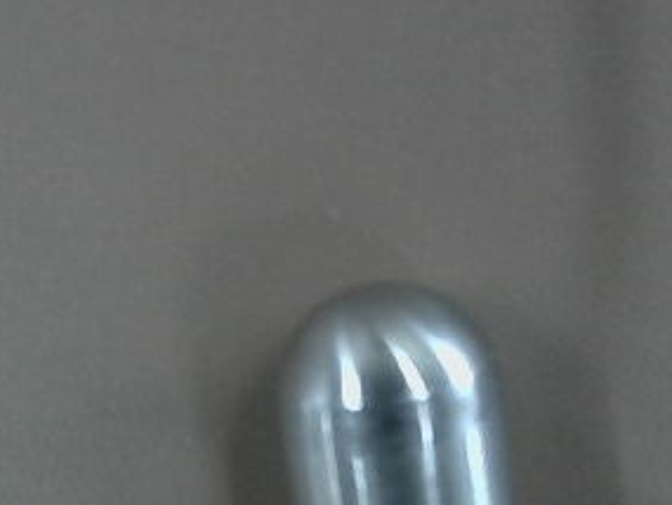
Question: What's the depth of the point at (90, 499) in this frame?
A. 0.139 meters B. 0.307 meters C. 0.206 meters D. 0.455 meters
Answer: A.

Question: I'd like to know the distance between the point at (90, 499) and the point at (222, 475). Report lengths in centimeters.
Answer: 1.7 centimeters.

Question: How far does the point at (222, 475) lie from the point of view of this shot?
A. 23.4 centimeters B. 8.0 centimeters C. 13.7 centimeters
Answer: C.

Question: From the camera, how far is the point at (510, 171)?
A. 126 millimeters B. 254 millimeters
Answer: A.

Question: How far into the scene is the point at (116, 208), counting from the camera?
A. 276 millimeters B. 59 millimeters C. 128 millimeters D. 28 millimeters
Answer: C.

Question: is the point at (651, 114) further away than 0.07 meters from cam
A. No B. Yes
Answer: B.

